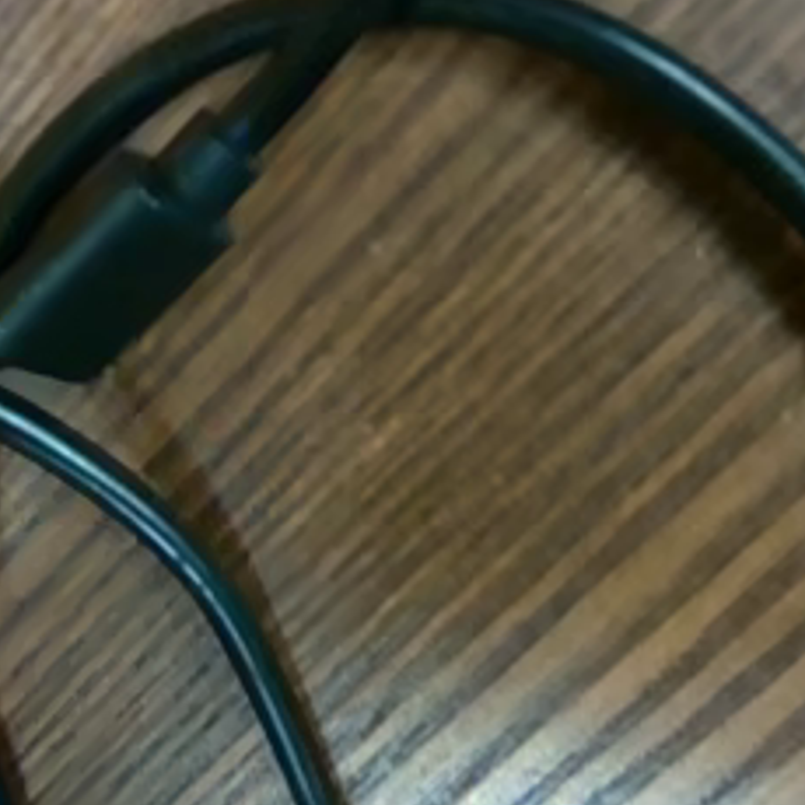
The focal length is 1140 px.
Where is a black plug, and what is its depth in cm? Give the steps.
Position in the image: (131, 243)
Edge pixels: (4, 366), (226, 144)
Apparent size = sqrt((226 - 4)^2 + (366 - 144)^2) = 314 px
Physical size ≈ 2.2 cm
Depth = focal length * physical size / apparent size = 1140 * 2.2 / 314 = 8.0 cm
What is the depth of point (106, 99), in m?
0.08
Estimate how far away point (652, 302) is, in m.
0.08
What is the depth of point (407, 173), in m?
0.08
